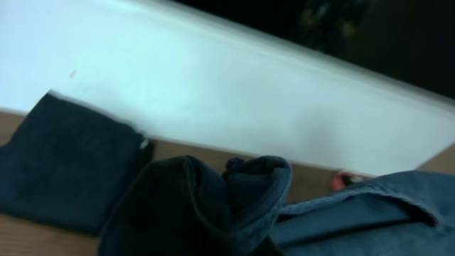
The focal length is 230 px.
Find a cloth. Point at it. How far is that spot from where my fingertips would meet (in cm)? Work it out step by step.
Where the fingertips would meet: at (227, 210), depth ≈ 9.5 cm
Cloth: at (73, 157), depth ≈ 51.3 cm
Ahead = object depth − fingertip depth = 51.3 − 9.5 = 41.8 cm
Right of the fingertips ≈ -34.8 cm
Down from the fingertips ≈ 3.2 cm
Straight-line distance = √(ahead² + right² + down²) = √(41.8² + (-34.8)² + 3.2²) = 54.5 cm
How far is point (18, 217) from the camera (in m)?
0.45
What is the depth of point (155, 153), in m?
0.67
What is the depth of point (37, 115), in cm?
52.7
